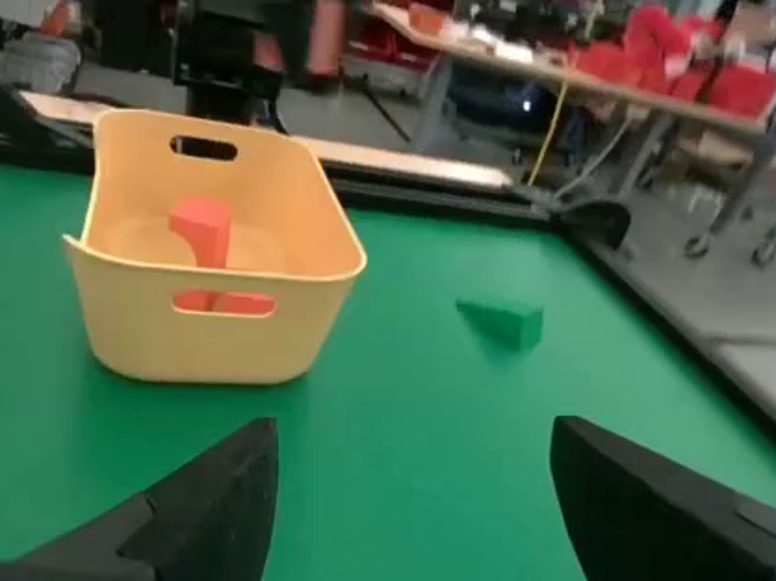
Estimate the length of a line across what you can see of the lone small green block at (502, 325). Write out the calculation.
Physical size: about 5.5 cm
Opposite edges: (464, 320), (541, 331)
Size in the image = sqrt((541 - 464)^2 + (331 - 320)^2) = 78 px
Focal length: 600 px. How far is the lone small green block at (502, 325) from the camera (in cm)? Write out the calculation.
Distance from the camera = focal length * physical size / size in the image = 600 * 5.5 / 78 = 42.3 cm
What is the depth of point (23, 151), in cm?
44.6
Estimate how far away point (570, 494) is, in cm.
9.7
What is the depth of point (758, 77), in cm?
247.7
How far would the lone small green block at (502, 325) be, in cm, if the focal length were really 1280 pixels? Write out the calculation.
Distance from the camera = focal length * physical size / size in the image = 1280 * 5.5 / 78 = 90.3 cm
